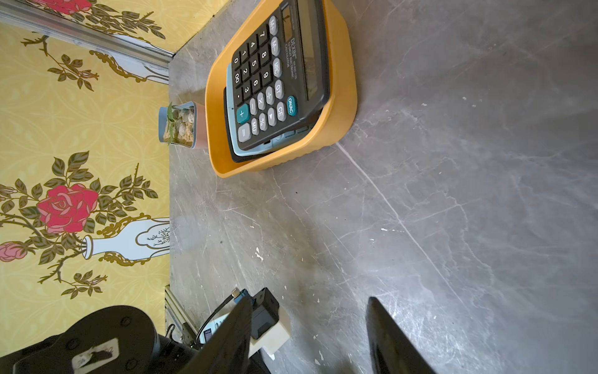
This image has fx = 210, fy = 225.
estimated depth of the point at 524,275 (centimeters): 14.9
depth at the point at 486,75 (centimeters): 16.2
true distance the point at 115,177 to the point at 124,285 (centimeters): 33.3
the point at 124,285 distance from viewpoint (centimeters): 68.7
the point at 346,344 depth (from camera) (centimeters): 24.9
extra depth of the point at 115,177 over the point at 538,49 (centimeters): 50.5
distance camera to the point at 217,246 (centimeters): 47.7
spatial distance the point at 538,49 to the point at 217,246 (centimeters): 53.4
